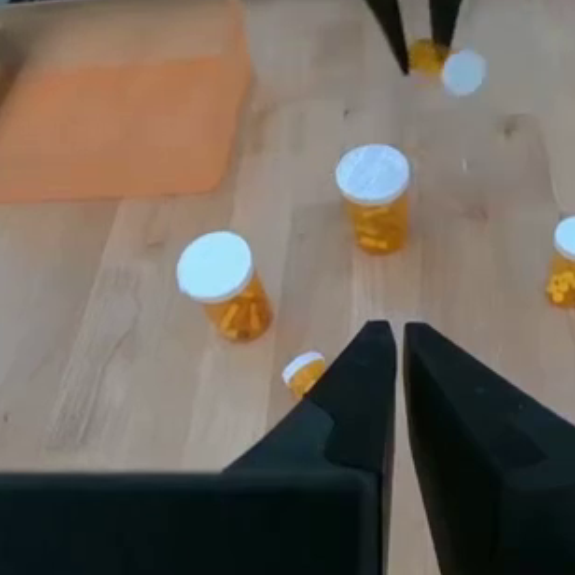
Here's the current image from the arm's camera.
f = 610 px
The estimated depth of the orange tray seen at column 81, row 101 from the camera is 553 mm.
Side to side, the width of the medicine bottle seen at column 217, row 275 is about 36 mm.
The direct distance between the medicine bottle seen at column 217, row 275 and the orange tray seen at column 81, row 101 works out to 309 mm.
